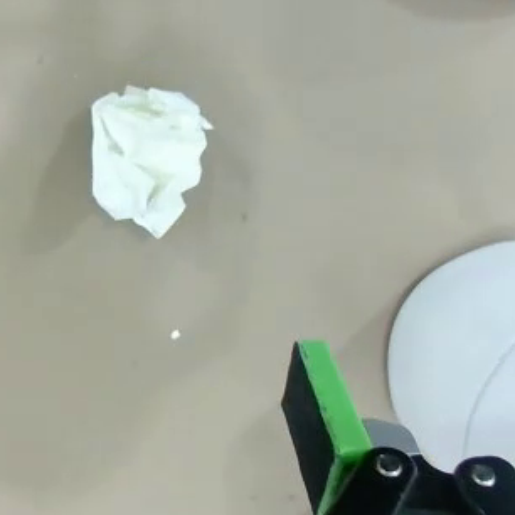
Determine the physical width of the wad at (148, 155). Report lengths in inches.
My estimate is 2.0 in.
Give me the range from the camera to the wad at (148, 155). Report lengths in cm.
27.2 cm from the camera.
